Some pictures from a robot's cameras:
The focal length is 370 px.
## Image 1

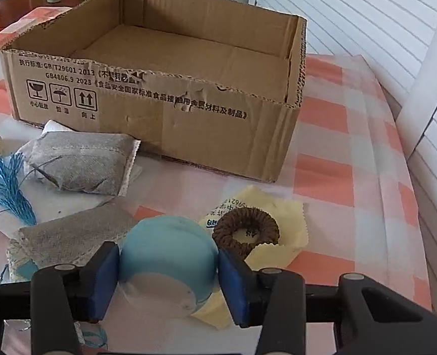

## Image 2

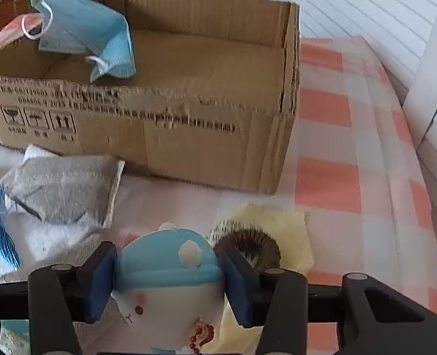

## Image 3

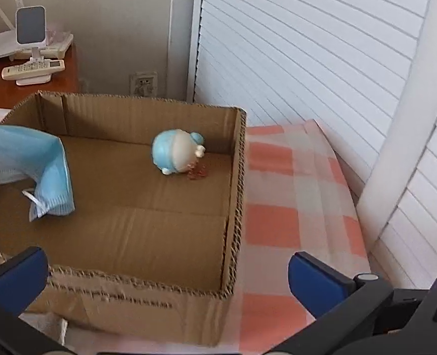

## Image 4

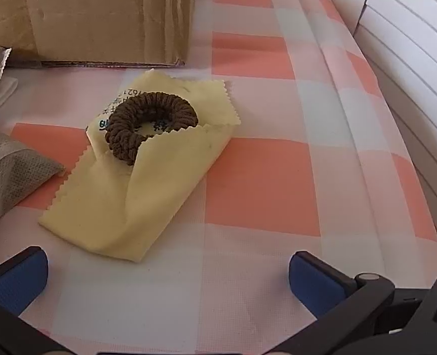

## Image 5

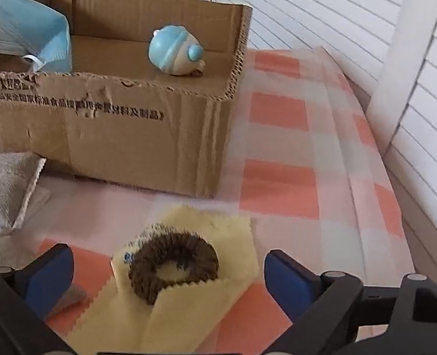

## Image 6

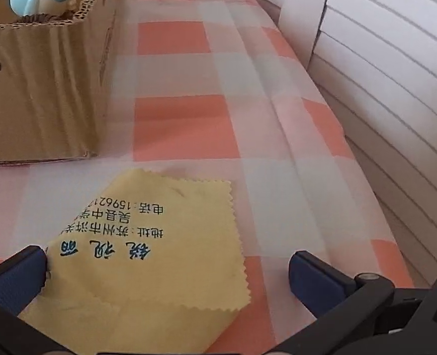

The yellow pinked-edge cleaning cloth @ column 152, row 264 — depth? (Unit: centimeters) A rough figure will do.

14 cm

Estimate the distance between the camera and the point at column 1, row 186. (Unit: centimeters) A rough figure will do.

17 cm

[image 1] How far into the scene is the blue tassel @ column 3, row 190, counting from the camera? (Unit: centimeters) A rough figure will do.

25 cm

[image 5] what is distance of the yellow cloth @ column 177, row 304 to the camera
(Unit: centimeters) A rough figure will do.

17 cm

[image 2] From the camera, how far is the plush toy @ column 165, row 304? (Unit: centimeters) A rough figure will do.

11 cm

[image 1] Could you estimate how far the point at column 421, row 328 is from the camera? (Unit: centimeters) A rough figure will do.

7 cm

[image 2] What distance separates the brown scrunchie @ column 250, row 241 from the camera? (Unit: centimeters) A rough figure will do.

24 cm

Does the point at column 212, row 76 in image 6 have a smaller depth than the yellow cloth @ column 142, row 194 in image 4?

No

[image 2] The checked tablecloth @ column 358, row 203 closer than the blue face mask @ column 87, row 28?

Yes

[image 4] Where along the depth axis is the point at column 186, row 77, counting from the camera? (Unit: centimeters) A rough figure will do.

23 cm

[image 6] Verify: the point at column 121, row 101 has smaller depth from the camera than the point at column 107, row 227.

No

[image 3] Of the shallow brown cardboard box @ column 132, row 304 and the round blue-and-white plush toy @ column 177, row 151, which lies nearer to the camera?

The shallow brown cardboard box

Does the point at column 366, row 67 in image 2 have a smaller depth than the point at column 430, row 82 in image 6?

No

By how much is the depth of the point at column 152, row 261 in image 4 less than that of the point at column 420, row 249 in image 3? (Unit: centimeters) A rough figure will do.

19 cm

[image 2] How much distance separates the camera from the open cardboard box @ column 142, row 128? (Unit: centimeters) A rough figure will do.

26 cm

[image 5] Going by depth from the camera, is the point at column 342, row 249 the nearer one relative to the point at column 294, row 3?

Yes

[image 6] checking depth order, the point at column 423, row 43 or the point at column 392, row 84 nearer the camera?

The point at column 423, row 43

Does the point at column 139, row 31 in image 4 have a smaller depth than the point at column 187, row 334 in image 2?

No

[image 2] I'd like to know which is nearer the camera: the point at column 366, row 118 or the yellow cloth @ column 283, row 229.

The yellow cloth @ column 283, row 229

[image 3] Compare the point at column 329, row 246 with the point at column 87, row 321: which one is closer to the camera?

The point at column 87, row 321

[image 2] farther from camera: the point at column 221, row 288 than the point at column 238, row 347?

No

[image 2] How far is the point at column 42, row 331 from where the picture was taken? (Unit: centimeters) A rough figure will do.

6 cm

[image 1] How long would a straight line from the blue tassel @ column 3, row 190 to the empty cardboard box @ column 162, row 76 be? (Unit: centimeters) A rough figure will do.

15 cm

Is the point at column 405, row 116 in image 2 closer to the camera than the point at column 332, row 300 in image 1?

No

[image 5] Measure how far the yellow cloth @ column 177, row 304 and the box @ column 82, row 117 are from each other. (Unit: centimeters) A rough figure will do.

12 cm

